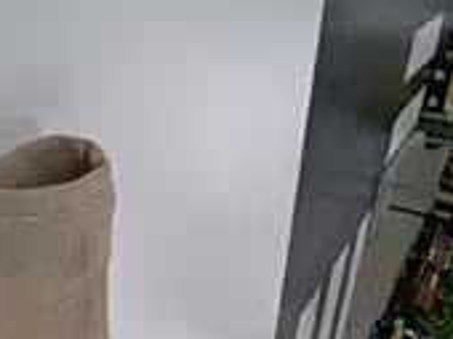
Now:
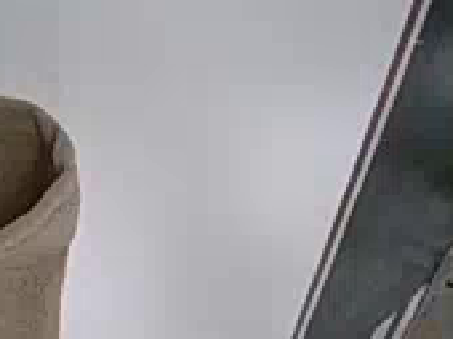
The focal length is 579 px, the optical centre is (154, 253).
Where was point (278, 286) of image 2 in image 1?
[266, 227]
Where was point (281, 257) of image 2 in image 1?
[264, 197]
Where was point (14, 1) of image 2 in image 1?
out of view
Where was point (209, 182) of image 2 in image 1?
[194, 131]
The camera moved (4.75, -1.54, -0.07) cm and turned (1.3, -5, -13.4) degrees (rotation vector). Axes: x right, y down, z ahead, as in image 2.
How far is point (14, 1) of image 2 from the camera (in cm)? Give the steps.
In image 1: out of view, so can't triangulate
Estimated depth ≈ 26.6 cm
